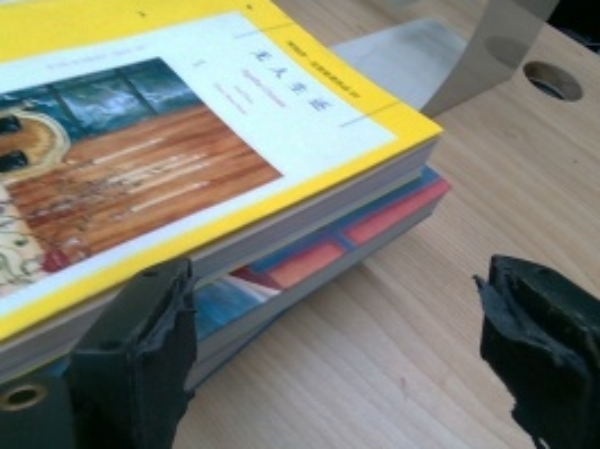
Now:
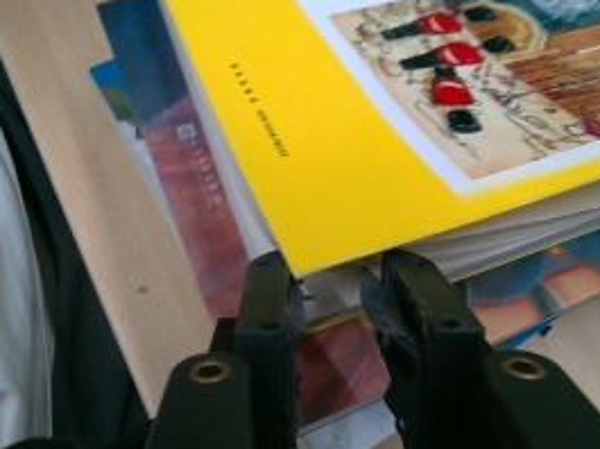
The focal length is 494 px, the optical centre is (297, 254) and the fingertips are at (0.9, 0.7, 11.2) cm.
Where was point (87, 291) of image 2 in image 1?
out of view
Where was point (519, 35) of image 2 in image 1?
[39, 147]
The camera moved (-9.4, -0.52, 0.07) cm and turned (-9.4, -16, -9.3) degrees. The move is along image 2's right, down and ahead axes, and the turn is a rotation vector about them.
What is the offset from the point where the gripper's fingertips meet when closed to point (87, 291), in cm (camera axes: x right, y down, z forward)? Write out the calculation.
Match in image 1: out of view, so can't triangulate
Depth ≈ 24.5 cm
Right of the camera = (x − centre x) × depth / focal length = (87 − 297) × 24.5 / 494 = -10.4 cm
Down from the camera = (y − centre y) × depth / focal length = (291 − 254) × 24.5 / 494 = 1.8 cm
Offset = (right, down, depth) − fingertips = (-10.4, 1.8, 24.5) − (0.9, 0.7, 11.2) = (-11.3, 1.1, 13.3) cm
Is that point where the fingertips would close? no
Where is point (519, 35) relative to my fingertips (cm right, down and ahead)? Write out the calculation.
Match in image 1: (39, 147)
Lens distortion: small
Without the rotation = (39, 147) rotated by (9.4, 16, 9.3) degrees = (212, 44)
Disparity in x = 212 − 519 = -307 px
Pixels from centre = 212 − 297 = -85 px
Depth = (focal length × move right − pixels from centre × move ahead) / disparity = (494 × (-9.4) − (-85) × 0.07) / (-307) = (-4643.6 − (-5.95)) / (-307) = -4637.65 / (-307) = 15.1 cm
Right of the camera = (x − centre x) × depth / focal length = (519 − 297) × 15.1 / 494 = 6.8 cm
Down from the camera = (y − centre y) × depth / focal length = (35 − 254) × 15.1 / 494 = -6.7 cm
Offset = (right, down, depth) − fingertips = (6.8, -6.7, 15.1) − (0.9, 0.7, 11.2) = (5.9, -7.4, 3.9) cm
Is that point where the fingertips would close? no
